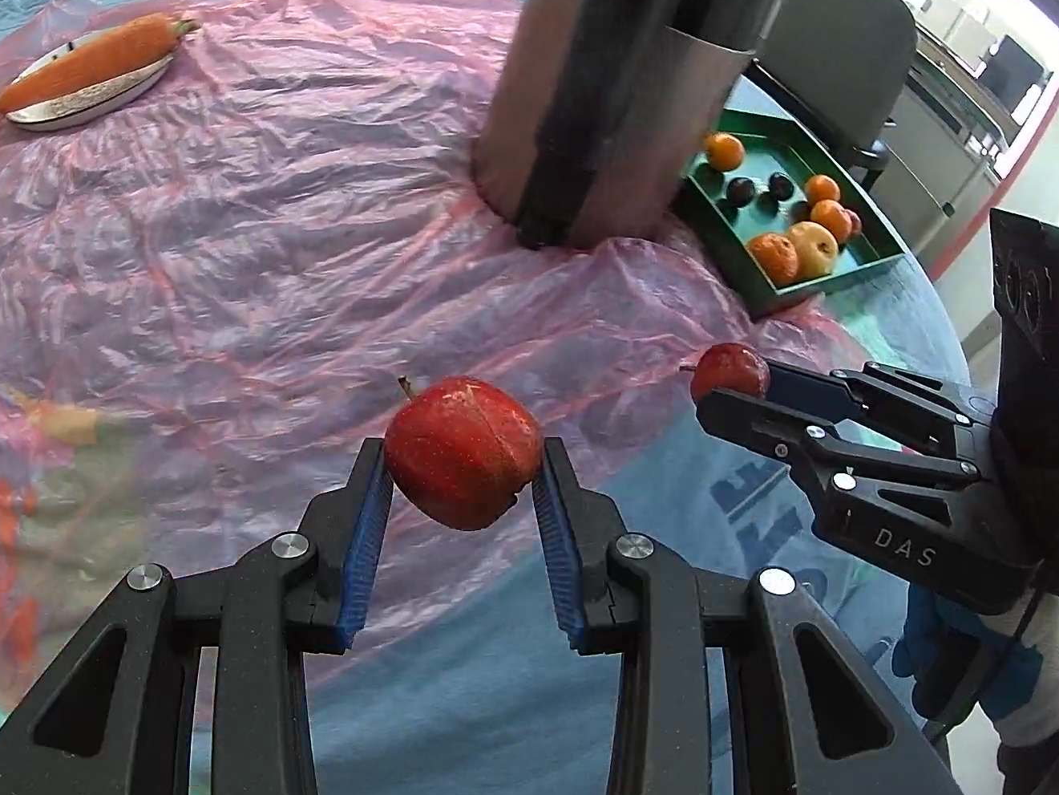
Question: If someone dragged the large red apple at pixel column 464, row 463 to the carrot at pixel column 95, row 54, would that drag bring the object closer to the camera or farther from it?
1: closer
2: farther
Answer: 2

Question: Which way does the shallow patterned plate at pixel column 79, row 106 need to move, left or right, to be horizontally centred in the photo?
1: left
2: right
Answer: 2

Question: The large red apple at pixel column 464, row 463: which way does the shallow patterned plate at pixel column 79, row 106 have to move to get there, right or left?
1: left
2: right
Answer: 2

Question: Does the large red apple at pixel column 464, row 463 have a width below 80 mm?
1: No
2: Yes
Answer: 2

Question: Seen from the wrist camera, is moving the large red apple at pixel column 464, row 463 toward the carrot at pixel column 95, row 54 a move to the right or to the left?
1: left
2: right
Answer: 1

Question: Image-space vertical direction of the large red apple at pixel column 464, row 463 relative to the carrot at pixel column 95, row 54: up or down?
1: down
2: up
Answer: 1

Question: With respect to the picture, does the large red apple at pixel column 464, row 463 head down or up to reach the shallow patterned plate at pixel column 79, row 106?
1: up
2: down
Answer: 1

